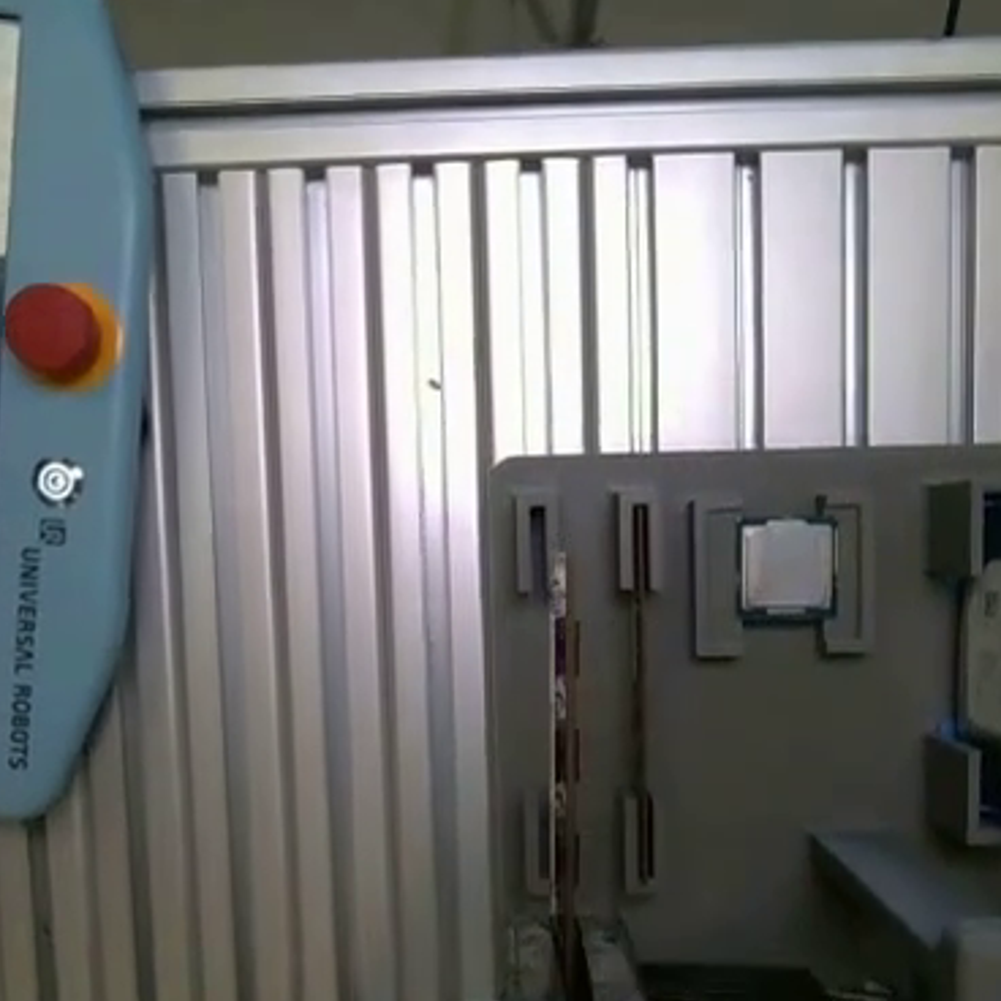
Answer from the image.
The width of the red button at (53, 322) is 30 millimetres.
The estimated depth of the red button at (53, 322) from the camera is 350 millimetres.
